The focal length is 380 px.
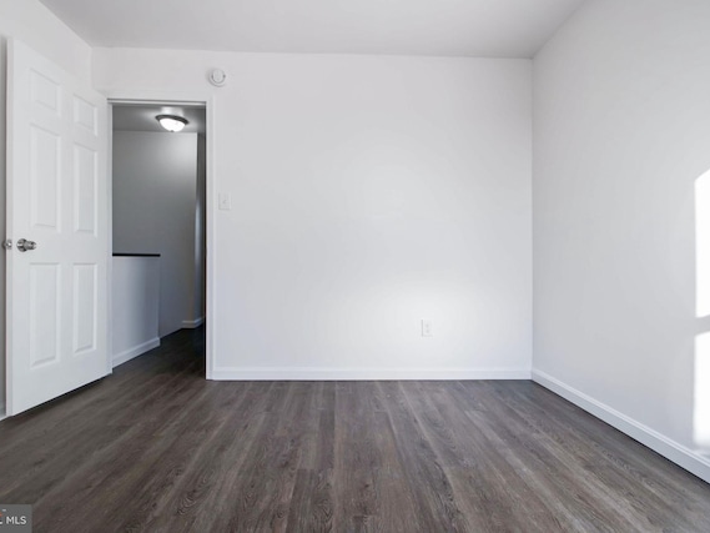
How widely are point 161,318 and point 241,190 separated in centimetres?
252

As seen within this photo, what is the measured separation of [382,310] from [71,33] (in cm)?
277

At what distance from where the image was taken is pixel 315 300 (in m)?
2.73

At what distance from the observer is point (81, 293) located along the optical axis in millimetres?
2399

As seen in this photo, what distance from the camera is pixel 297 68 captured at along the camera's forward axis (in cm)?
272

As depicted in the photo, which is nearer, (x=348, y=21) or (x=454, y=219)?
(x=348, y=21)

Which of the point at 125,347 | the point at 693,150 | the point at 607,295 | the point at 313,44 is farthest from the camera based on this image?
the point at 125,347

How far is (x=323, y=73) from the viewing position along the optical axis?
273cm

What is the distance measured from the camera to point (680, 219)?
5.38 feet

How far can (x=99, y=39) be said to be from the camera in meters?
2.53

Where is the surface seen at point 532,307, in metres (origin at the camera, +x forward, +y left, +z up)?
(2.82, -1.29, -0.30)

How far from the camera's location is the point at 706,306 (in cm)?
152

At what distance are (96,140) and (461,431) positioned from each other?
289cm

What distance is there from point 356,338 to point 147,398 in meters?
1.37

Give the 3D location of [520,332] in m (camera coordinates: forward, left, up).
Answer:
(2.82, -1.21, -0.48)

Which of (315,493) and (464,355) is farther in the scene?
(464,355)

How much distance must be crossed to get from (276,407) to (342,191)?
150 centimetres

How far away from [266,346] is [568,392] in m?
1.97

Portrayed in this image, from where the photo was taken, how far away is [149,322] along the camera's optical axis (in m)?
3.58

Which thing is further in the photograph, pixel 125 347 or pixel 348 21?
pixel 125 347

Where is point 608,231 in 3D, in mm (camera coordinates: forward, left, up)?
(2057, -1336, 185)

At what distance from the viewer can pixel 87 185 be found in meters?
2.46

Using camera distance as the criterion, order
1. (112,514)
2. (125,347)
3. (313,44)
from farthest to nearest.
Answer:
(125,347) > (313,44) > (112,514)
